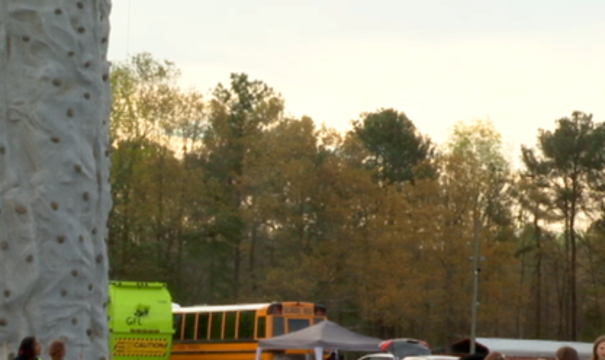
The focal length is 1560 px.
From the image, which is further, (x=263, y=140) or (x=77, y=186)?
(x=263, y=140)

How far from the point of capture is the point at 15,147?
20911mm

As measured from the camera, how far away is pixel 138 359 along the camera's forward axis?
45.2 m

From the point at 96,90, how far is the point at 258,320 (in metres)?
25.5

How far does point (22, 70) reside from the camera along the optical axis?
21.0 metres

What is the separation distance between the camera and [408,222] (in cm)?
7802

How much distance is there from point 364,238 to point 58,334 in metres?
58.8

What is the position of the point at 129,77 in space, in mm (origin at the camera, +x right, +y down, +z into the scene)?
(-8686, -5152, 78547)

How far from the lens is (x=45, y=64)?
2102 centimetres

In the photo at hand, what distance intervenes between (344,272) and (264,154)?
7.39 meters

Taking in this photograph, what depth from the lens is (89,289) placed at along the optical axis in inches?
833

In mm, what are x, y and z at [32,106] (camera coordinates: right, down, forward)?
(-3628, -987, 20919)

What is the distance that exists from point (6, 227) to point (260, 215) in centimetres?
5641

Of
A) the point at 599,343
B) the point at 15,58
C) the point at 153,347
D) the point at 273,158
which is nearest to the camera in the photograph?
the point at 599,343

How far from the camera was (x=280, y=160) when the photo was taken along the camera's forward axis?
7664 centimetres

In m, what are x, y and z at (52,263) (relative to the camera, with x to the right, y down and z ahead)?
(-3.34, 1.11, 20.78)

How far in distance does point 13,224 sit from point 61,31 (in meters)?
2.71

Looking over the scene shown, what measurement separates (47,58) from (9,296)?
3257mm

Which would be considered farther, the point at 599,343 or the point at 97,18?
the point at 97,18

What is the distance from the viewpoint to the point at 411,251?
260 ft

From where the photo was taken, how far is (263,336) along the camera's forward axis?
46.3 meters

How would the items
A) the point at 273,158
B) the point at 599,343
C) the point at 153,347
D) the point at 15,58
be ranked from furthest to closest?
1. the point at 273,158
2. the point at 153,347
3. the point at 15,58
4. the point at 599,343

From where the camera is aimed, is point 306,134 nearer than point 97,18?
No
